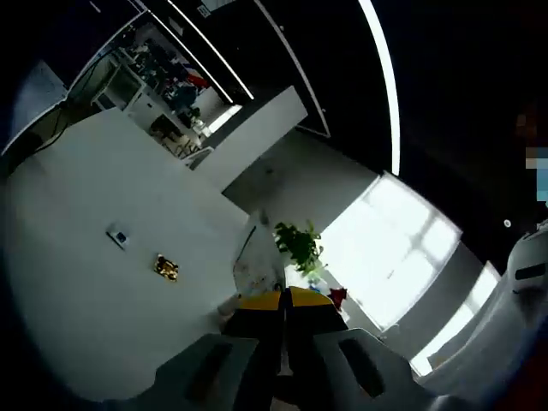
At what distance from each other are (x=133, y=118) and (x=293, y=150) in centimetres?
311.9

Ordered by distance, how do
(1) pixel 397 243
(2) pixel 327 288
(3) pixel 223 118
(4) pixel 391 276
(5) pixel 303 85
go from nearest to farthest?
(2) pixel 327 288
(4) pixel 391 276
(1) pixel 397 243
(5) pixel 303 85
(3) pixel 223 118

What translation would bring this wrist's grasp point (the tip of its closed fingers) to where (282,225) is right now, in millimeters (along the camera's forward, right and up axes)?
(1106, 37, -86)

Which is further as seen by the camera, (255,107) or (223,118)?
(223,118)

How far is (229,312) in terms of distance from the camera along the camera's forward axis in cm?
34.5

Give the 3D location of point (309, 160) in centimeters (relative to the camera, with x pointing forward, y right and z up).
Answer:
(349.3, 62.8, 89.2)

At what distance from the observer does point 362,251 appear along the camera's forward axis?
2373mm

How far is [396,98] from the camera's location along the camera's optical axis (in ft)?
4.174

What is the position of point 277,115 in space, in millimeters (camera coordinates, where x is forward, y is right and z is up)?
(2928, -1, 1594)

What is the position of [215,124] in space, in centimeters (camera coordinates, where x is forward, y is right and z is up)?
(494.2, -191.6, 247.9)

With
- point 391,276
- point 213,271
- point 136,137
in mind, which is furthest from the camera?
point 391,276

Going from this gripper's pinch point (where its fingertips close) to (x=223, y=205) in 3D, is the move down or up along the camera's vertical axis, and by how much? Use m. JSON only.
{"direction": "up", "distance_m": 0.053}

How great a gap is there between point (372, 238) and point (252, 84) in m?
4.771

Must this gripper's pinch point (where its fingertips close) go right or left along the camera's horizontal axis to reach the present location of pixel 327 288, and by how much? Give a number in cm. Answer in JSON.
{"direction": "right", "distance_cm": 37.3}

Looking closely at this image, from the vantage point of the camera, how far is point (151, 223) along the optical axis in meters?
0.416

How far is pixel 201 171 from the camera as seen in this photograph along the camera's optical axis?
9.277 feet

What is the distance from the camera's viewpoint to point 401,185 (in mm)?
2490

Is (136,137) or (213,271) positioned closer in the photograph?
(213,271)

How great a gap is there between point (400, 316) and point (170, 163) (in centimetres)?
286.1

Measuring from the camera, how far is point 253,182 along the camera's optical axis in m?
3.787

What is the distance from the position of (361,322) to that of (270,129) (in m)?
3.352

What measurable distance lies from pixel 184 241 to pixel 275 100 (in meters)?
2.949

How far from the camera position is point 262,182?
12.111 ft

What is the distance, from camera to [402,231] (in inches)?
85.77

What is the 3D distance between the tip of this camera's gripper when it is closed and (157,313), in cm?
28.7

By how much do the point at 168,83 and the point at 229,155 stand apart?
2752mm

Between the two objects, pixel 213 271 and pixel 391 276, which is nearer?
pixel 213 271
